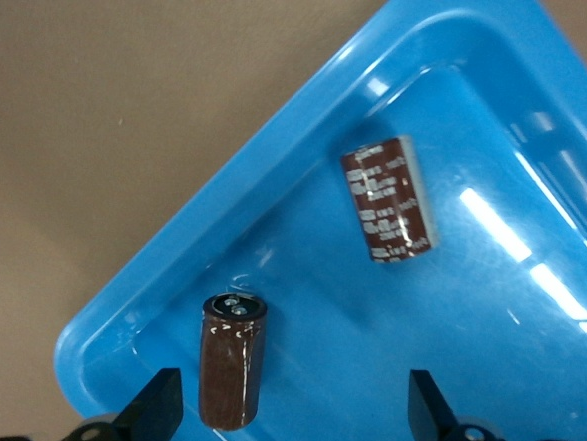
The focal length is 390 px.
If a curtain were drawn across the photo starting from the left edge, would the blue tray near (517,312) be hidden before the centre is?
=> No
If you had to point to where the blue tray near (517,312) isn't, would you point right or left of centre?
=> Left
